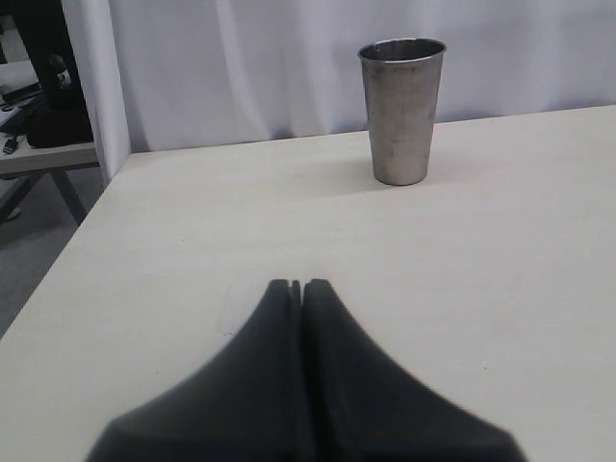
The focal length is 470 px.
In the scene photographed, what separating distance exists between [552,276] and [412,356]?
0.473ft

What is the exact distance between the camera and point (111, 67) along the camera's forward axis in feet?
2.069

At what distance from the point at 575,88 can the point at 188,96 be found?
536 mm

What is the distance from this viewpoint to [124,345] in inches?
14.90

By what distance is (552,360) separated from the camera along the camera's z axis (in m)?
0.321

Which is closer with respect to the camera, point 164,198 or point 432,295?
point 432,295

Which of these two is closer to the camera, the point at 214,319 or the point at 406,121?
the point at 214,319

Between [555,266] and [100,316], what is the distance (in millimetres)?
388

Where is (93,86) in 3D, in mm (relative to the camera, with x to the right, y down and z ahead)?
(-275, -160, 620)

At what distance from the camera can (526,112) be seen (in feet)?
2.225

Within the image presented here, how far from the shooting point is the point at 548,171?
20.85 inches

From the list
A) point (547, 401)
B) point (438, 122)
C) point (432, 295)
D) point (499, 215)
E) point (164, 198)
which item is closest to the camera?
point (547, 401)

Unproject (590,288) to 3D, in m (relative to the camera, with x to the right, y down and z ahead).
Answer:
(0.221, 0.061, 0.373)

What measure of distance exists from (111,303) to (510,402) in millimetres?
328

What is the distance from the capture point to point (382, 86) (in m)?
0.471

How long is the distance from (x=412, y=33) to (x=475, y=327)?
1.360 ft

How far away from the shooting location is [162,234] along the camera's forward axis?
51.3 centimetres

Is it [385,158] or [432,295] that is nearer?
[432,295]

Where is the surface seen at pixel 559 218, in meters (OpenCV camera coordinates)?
(0.240, 0.009, 0.454)

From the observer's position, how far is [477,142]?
1.999ft

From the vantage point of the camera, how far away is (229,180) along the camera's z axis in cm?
60.2

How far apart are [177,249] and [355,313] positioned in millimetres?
206

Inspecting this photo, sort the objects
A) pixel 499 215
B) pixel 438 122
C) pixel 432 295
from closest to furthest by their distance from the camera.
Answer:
1. pixel 432 295
2. pixel 499 215
3. pixel 438 122
